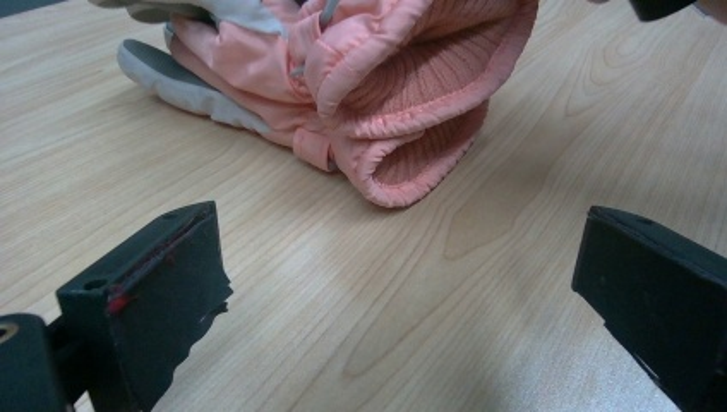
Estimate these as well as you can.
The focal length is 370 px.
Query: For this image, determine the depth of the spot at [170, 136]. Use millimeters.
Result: Looks like 210 millimeters.
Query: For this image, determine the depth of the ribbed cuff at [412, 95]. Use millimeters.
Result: Looks like 150 millimeters.
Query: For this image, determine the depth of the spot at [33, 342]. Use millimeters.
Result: Looks like 53 millimeters.
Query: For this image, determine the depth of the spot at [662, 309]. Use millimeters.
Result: Looks like 68 millimeters.
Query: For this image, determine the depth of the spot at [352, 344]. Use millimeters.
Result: Looks like 125 millimeters.
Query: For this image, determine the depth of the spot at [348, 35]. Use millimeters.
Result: Looks like 131 millimeters.
